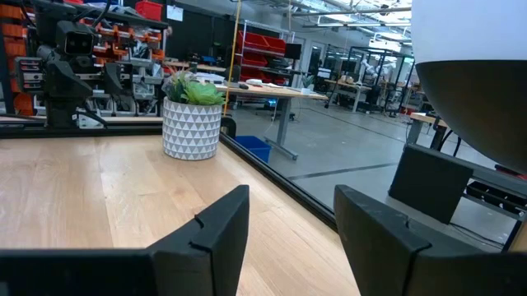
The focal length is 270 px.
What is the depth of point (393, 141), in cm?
446.1
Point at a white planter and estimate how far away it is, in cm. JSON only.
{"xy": [191, 120], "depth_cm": 56.2}
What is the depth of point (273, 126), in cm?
402.6
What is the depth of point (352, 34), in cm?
515.7
